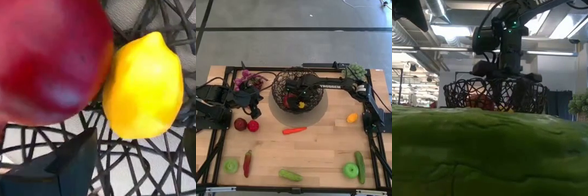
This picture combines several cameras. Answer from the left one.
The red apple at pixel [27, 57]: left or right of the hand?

left

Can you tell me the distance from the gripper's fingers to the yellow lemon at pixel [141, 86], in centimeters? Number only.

2.8

